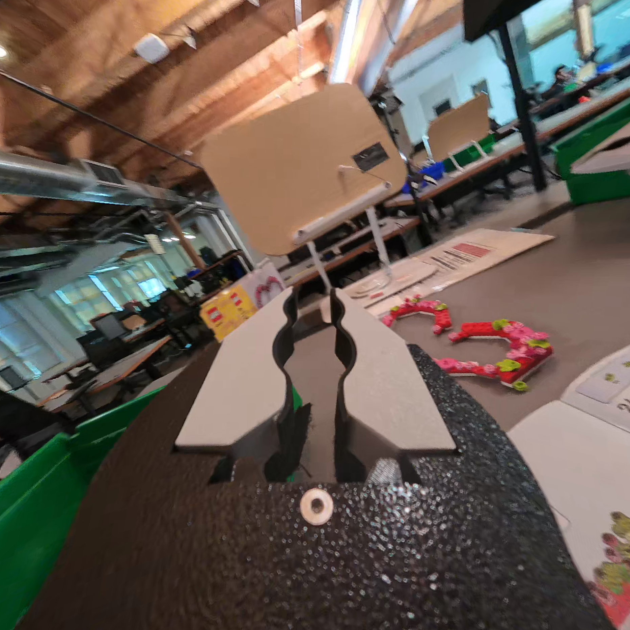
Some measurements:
[INFO] the surface at (353, 199) z-depth: 51 cm.
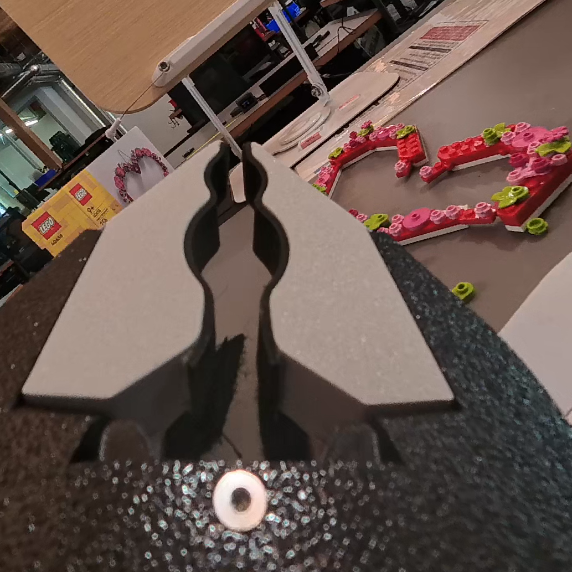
[INFO] the surface at (561, 215) z-depth: 21 cm.
